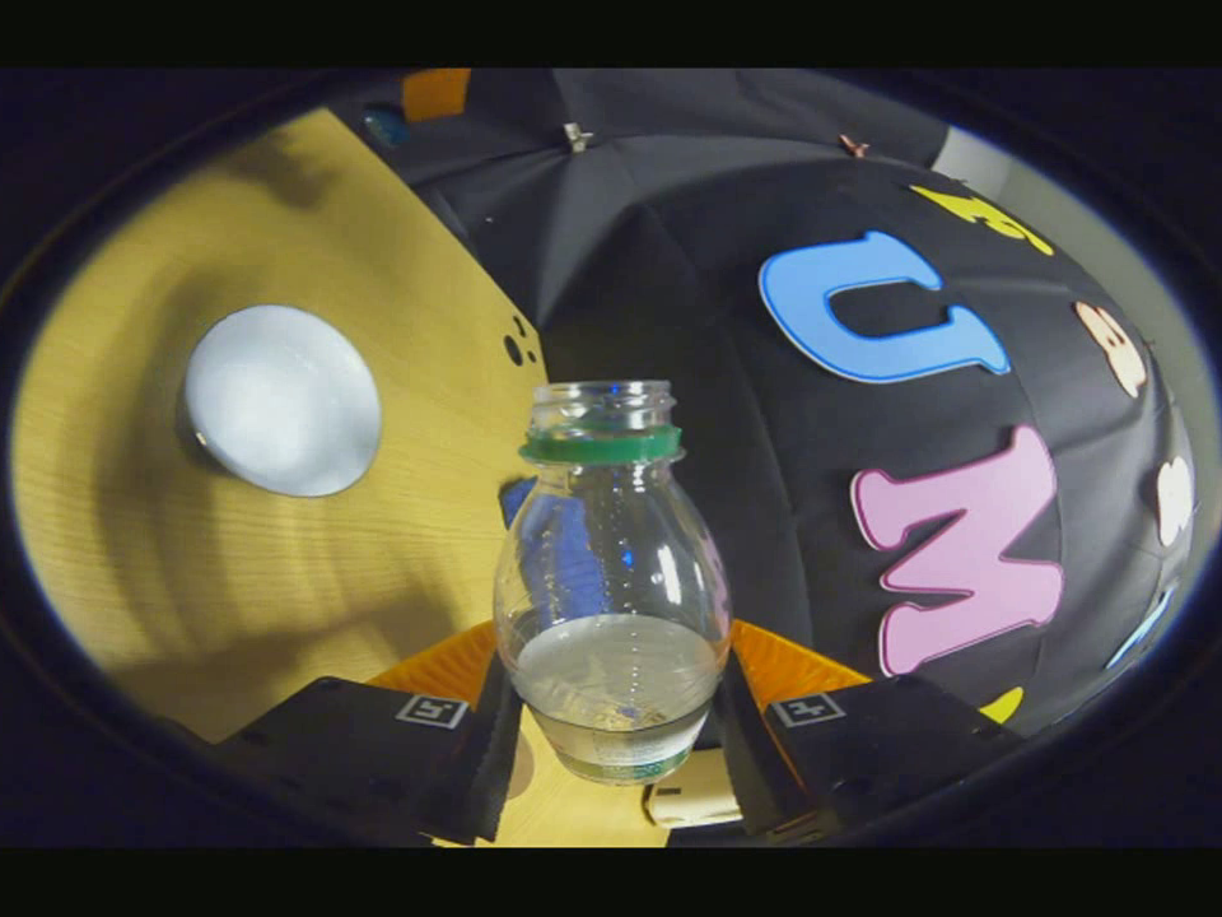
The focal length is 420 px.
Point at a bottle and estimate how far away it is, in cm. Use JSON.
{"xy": [610, 583], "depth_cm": 8.9}
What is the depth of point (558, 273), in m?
0.59
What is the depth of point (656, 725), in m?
0.09
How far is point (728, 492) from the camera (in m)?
0.51
